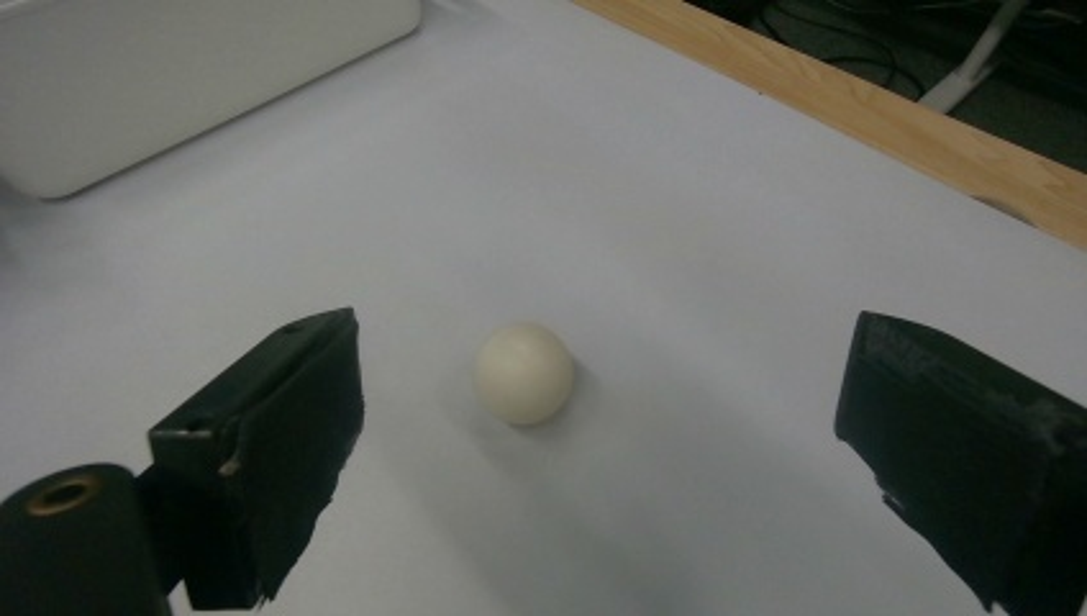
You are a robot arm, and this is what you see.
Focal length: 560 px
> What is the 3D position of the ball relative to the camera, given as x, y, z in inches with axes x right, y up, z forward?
(-0.2, -1.0, 8.1)
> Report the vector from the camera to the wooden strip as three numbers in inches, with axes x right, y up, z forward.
(9.3, 4.7, 14.6)
